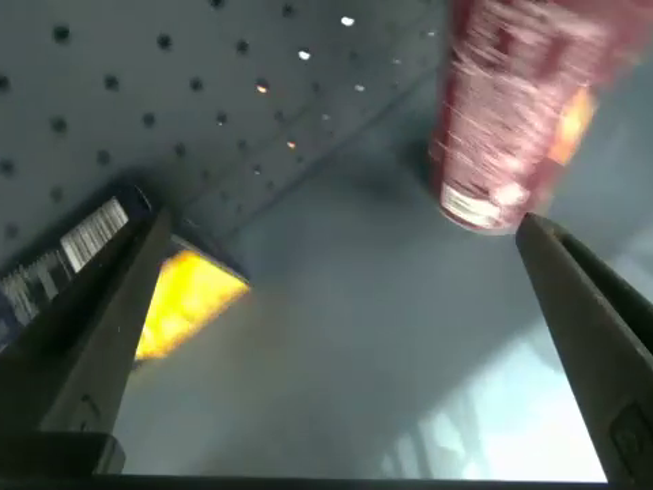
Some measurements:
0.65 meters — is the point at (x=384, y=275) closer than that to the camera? yes
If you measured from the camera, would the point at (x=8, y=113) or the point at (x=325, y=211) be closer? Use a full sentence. Between the point at (x=325, y=211) and the point at (x=8, y=113), the nearer to the camera turns out to be the point at (x=8, y=113).
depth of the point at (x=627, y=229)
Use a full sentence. The image puts the point at (x=627, y=229) at a depth of 0.255 meters.
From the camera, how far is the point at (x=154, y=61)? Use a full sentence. Seen from the camera, the point at (x=154, y=61) lies at a depth of 0.174 meters.
